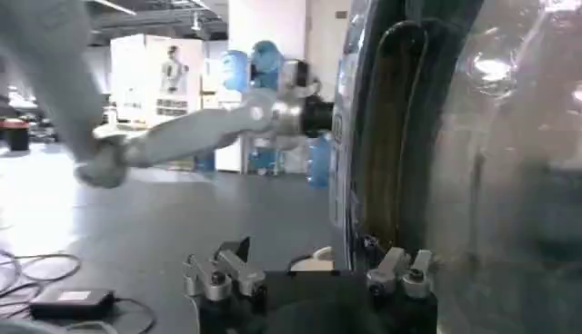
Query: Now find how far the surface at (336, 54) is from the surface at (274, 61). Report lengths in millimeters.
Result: 694 mm
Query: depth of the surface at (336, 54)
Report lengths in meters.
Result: 3.281 m
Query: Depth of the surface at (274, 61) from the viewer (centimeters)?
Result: 318.1 cm
